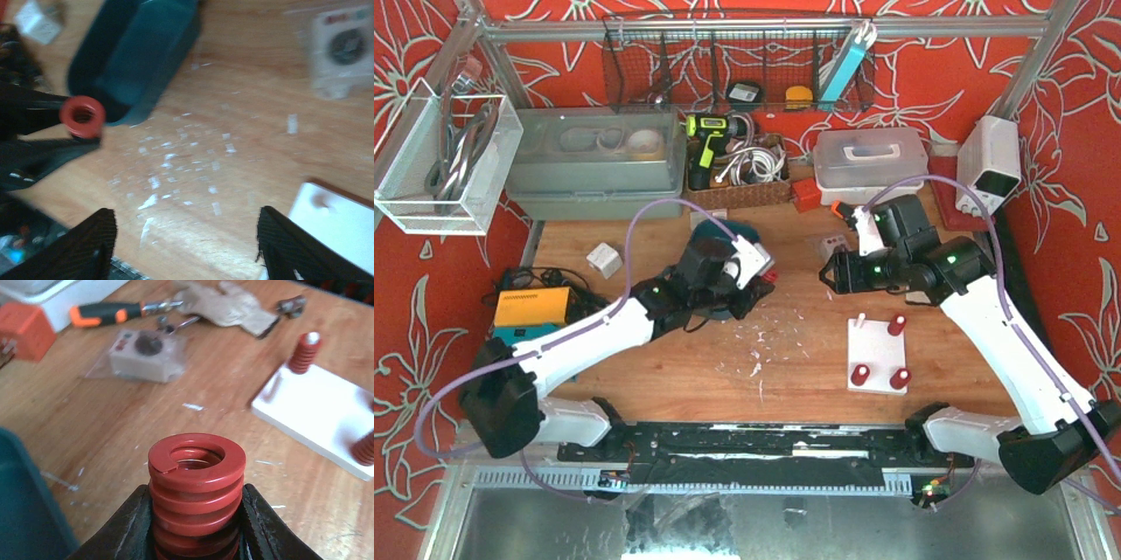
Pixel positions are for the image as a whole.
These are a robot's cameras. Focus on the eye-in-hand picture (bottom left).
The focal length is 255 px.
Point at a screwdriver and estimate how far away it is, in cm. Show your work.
Position in the image: (112, 311)
Opposite edges: (70, 318), (182, 304)
Apparent size = √((182 − 70)² + (318 − 304)²) = 113 px
True size ≈ 19.1 cm
Depth = focal length × true size ÷ apparent size = 255 × 19.1 ÷ 113 = 43.1 cm
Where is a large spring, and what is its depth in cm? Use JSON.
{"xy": [197, 475], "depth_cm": 6.5}
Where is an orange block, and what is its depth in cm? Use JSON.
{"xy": [17, 329], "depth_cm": 34.0}
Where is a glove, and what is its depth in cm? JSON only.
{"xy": [225, 302], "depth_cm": 44.0}
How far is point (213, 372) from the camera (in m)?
0.380
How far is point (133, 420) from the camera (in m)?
0.331
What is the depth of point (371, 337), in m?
0.431
